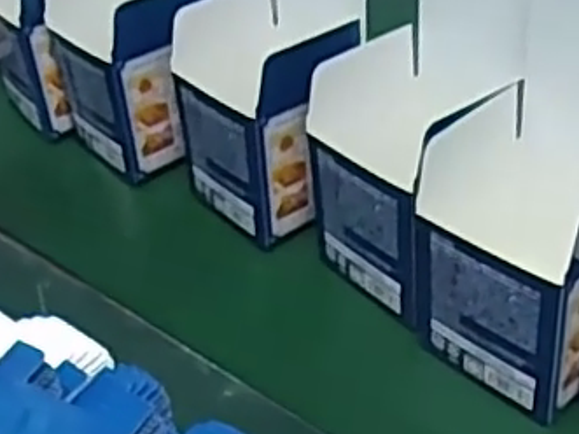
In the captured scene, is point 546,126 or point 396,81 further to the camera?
point 396,81

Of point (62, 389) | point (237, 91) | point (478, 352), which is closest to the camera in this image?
point (62, 389)

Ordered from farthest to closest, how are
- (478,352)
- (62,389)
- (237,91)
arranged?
(237,91) > (478,352) > (62,389)

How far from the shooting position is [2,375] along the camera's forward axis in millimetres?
434

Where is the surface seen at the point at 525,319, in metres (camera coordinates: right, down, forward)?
(0.107, 0.046, 0.459)

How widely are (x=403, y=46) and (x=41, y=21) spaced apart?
9.63 inches

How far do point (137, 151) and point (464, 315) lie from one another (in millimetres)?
253

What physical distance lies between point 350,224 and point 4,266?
20.7 cm

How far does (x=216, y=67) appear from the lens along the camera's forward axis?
597mm

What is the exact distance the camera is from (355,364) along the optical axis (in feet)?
2.343

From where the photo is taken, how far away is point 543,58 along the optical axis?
1.574 feet

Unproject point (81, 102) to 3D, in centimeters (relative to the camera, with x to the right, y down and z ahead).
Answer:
(-14.0, -7.7, 67.4)

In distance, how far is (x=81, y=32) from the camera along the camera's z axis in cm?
65.2

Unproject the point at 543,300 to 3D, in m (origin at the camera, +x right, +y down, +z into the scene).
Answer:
(0.112, 0.036, 0.444)

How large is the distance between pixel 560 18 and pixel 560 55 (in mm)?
19

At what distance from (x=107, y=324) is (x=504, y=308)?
226 mm

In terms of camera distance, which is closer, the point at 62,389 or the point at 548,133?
the point at 62,389

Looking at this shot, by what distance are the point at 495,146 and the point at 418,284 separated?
82 millimetres

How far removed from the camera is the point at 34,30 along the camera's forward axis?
64.5 centimetres

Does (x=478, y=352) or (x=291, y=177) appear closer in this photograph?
(x=478, y=352)

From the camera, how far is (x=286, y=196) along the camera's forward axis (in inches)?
22.99

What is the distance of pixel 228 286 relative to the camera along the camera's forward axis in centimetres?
69.9

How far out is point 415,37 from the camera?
549mm
